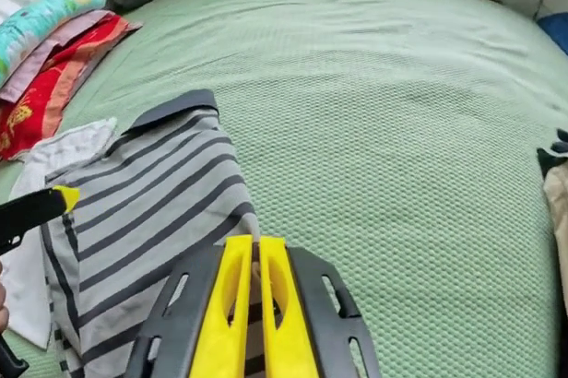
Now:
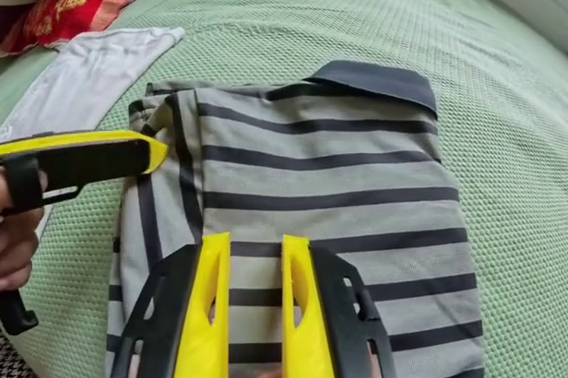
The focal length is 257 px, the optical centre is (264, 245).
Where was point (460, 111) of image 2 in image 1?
[345, 96]
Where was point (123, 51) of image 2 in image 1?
[75, 149]
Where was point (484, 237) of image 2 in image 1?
[389, 189]
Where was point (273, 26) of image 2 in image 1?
[181, 91]
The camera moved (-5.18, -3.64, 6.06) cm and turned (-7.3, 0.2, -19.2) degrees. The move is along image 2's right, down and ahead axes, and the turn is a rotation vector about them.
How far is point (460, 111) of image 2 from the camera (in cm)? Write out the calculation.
In image 1: (345, 96)
Lens distortion: too large to triangulate
Depth by eye ≈ 22.5 cm
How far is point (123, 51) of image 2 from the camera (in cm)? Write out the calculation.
In image 1: (75, 149)
Lens distortion: too large to triangulate
Depth by eye ≈ 27.9 cm
